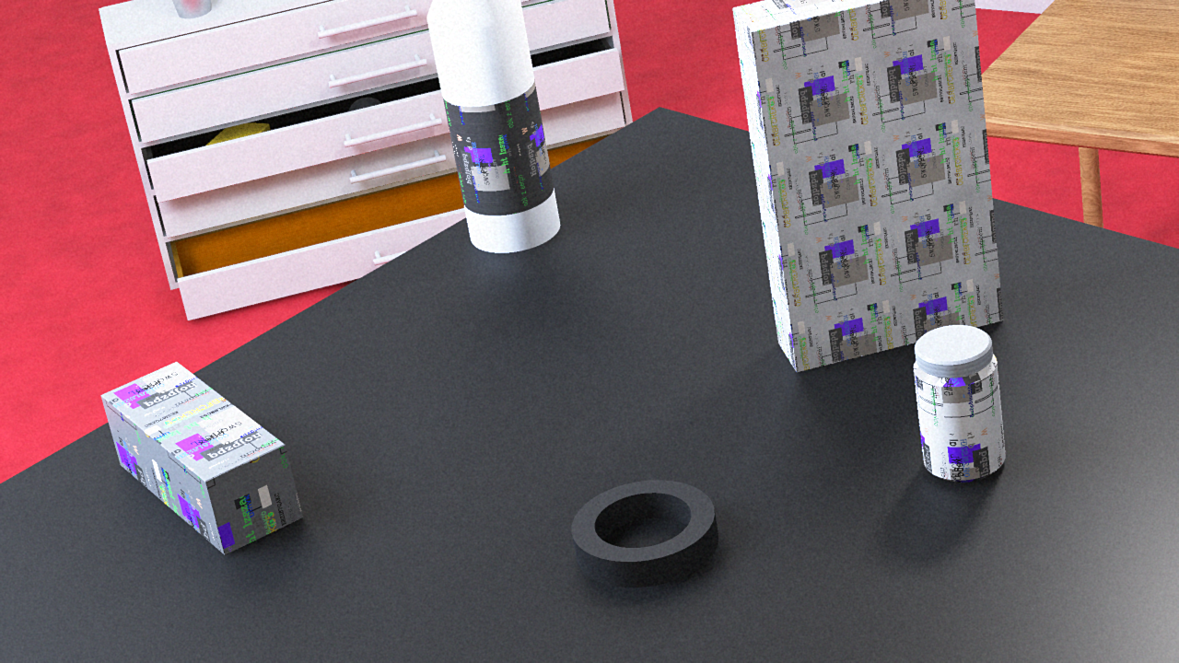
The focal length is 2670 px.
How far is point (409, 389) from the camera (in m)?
2.36
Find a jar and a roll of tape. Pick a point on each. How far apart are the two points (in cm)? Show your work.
Jar: at (959, 403), depth ≈ 205.2 cm
Roll of tape: at (650, 558), depth ≈ 202.6 cm
Offset across the image ≈ 26.4 cm
Depth offset = 205.2 - 202.6 = 2.6 cm
Distance = √(offset across the image² + depth offset²) = √(26.4² + 2.6²) = 26.5 cm
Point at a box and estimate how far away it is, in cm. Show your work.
Pixel: (869, 171)
Edges: (757, 189), (989, 157)
Apparent span = √((989 - 757)² + (189 - 157)²) = 234 px
True span ≈ 19.5 cm
Distance from the camera = focal length × true span / apparent span = 2670 × 19.5 / 234 = 222.5 cm
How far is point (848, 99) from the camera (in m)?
2.17
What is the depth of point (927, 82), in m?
2.18
